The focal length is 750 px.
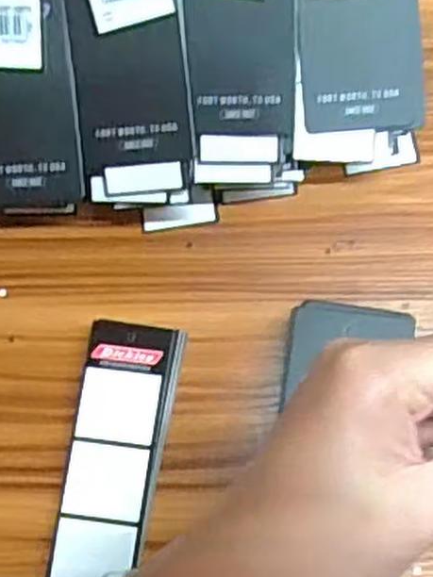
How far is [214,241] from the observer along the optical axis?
0.365 meters

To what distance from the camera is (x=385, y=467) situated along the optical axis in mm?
196

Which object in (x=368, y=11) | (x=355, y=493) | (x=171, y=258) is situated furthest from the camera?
(x=171, y=258)

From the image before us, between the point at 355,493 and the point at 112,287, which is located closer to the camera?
the point at 355,493

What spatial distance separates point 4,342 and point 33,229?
0.057 m

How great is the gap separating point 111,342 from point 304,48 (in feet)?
0.508

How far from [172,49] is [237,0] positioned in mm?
35

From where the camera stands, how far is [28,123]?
0.346m

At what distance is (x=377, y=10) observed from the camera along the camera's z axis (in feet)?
1.084

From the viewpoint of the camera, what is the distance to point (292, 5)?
330mm

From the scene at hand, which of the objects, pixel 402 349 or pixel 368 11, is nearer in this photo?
pixel 402 349

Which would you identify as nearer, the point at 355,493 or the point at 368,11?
the point at 355,493

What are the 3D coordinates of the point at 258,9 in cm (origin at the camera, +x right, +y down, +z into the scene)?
(1.9, -11.9, 33.1)

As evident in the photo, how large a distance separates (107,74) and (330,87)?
98 millimetres

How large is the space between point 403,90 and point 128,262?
0.488 feet

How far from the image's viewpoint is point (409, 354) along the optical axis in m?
0.198

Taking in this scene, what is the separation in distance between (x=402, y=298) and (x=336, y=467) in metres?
0.166

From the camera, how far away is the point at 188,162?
0.343 m

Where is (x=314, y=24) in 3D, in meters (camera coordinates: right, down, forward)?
(0.043, -0.114, 0.332)

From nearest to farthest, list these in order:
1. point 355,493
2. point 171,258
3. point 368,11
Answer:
point 355,493 < point 368,11 < point 171,258

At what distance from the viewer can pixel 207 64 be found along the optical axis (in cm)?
33.5

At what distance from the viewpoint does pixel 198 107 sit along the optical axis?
33.8 centimetres

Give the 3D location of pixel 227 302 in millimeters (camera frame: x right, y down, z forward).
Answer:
(6, 7, 355)
